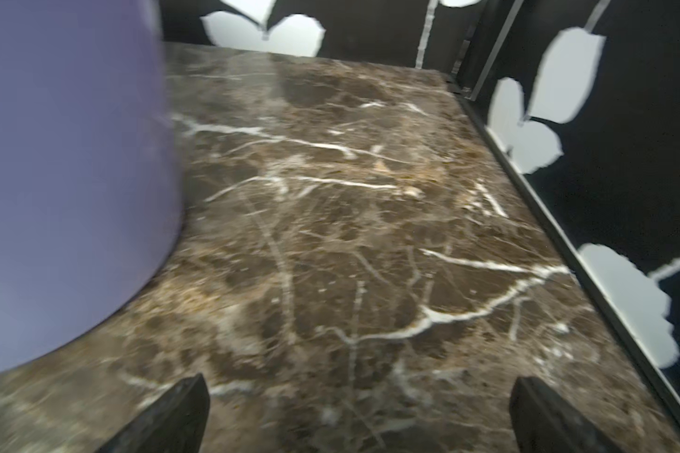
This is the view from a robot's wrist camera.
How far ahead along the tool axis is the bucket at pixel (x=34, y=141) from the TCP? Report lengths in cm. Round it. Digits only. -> 3
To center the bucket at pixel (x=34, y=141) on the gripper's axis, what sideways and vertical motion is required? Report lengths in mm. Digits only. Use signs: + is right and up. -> [-96, 64]
